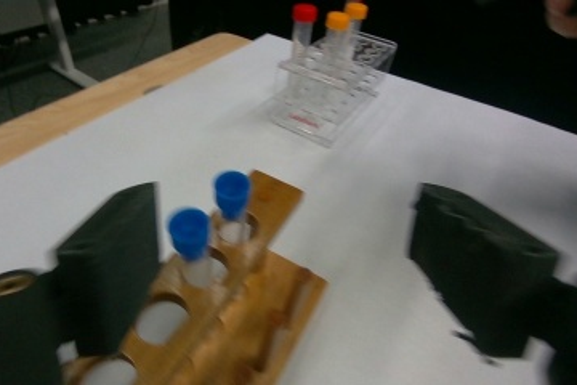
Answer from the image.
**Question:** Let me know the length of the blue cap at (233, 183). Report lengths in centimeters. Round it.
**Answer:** Roughly 2 cm at its longest.

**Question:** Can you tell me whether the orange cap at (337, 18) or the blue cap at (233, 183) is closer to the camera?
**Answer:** It's the blue cap.

